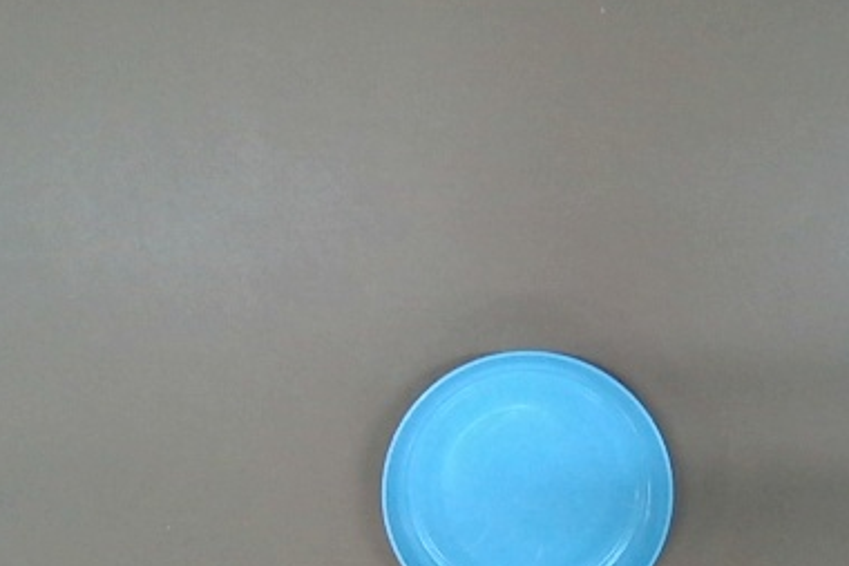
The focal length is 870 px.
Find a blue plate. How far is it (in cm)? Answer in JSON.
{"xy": [528, 486], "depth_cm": 61.5}
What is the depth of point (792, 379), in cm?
60.8
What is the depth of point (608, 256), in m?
0.602
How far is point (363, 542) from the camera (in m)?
0.628
